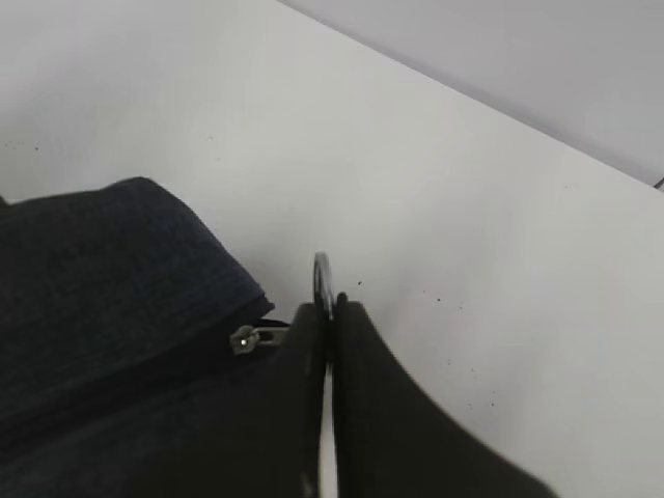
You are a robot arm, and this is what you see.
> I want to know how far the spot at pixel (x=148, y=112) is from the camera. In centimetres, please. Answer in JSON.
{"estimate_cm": 38.4}
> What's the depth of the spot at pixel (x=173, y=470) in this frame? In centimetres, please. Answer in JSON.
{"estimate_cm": 6.1}
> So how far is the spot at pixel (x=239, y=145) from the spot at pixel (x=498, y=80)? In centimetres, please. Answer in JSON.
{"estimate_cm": 21.8}
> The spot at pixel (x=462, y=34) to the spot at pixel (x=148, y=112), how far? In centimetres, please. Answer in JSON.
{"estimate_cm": 25.1}
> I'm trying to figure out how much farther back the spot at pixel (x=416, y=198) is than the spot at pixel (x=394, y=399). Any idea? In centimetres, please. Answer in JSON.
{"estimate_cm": 28.8}
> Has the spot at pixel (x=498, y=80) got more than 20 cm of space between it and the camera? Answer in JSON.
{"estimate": true}
